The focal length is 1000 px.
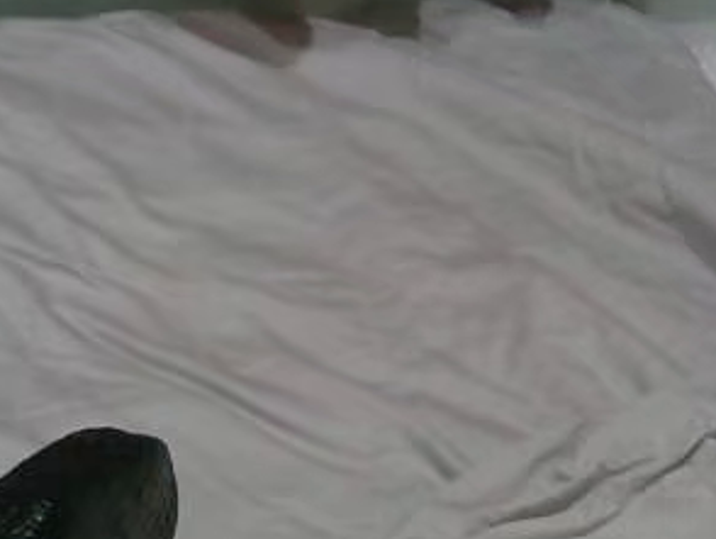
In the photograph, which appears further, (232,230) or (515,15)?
(515,15)

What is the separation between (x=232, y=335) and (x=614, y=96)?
1.600 ft

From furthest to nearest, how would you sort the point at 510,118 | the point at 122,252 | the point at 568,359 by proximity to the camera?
the point at 510,118 → the point at 122,252 → the point at 568,359

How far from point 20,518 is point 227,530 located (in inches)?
16.76

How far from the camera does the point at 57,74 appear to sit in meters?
0.943

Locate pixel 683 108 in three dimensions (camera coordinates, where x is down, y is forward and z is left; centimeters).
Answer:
(-14.8, 91.1, -30.1)

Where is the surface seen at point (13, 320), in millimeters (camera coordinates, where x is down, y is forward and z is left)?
(34, 634, 218)

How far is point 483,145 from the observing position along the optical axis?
0.855 meters

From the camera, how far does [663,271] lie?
68.6cm

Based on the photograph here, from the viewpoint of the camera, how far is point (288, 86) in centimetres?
95.0

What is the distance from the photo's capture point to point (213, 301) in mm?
661

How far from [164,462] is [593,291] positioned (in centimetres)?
58.7

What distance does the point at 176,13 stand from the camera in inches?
41.61

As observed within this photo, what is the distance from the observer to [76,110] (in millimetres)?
887

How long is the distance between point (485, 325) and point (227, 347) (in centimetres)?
16.5

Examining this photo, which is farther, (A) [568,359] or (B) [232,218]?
(B) [232,218]

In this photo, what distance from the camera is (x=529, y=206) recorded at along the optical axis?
0.770m

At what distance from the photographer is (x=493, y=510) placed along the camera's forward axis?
46.4 centimetres

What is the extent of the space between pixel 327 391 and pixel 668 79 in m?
0.561

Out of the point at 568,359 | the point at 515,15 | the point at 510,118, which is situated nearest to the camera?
the point at 568,359

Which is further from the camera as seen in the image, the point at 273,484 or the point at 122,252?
the point at 122,252

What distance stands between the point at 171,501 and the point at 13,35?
3.210ft

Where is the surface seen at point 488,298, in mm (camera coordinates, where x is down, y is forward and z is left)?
(21, 657, -87)
